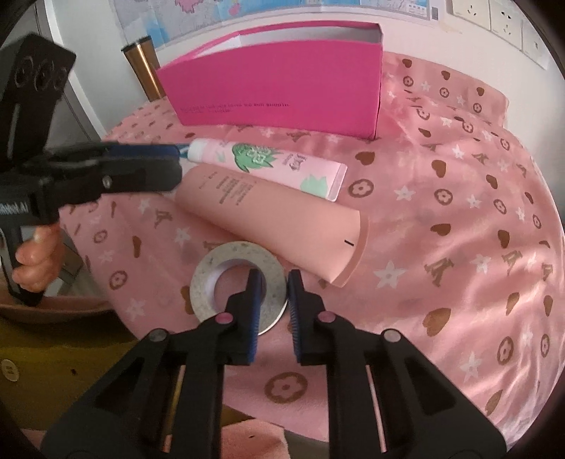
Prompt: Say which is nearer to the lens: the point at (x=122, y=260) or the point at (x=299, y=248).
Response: the point at (x=299, y=248)

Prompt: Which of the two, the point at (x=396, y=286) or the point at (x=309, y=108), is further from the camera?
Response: the point at (x=309, y=108)

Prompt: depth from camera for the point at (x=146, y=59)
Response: about 0.359 meters

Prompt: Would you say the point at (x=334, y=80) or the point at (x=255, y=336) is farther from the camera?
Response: the point at (x=334, y=80)

